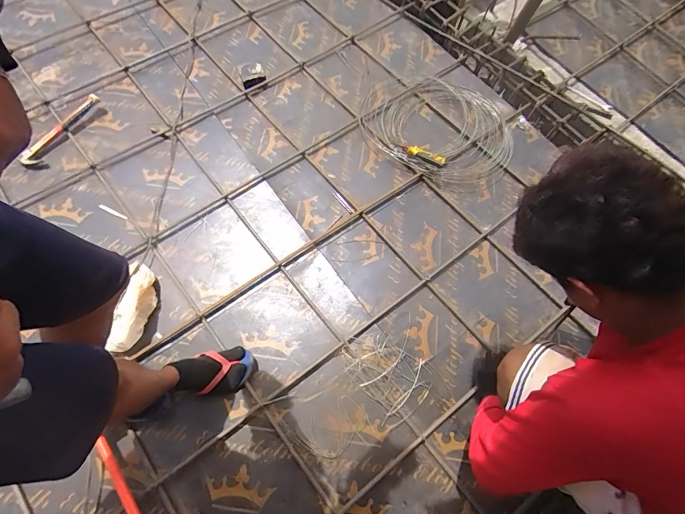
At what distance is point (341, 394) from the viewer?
0.969 meters

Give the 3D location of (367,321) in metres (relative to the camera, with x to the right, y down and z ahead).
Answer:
(0.070, 0.183, 1.039)

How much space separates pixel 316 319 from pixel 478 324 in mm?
464

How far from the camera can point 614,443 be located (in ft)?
1.596

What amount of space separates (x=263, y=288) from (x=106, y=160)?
0.716 m

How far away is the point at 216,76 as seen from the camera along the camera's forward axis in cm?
139.3

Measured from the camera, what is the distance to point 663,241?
0.432m

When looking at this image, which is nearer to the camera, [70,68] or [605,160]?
[605,160]

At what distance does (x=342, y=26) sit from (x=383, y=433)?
4.938ft

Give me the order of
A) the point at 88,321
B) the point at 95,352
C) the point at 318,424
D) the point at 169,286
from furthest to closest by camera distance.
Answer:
the point at 169,286 > the point at 318,424 > the point at 88,321 > the point at 95,352

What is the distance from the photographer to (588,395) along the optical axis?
1.658 feet

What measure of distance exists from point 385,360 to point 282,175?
0.683 meters

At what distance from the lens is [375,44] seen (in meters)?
1.422

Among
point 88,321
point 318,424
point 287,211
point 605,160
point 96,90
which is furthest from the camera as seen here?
point 96,90

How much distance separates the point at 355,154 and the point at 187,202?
58.0 centimetres

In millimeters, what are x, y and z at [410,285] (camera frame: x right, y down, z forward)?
(203, 83, 1086)

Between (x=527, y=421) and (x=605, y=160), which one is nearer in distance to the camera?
(x=605, y=160)

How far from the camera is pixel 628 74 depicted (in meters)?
1.395

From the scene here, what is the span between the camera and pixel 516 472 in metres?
0.609

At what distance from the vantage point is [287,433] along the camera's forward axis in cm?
92.5

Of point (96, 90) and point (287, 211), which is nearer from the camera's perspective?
point (287, 211)

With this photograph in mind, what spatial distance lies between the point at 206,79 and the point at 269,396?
45.87 inches

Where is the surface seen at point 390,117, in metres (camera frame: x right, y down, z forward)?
(0.174, -0.505, 1.328)
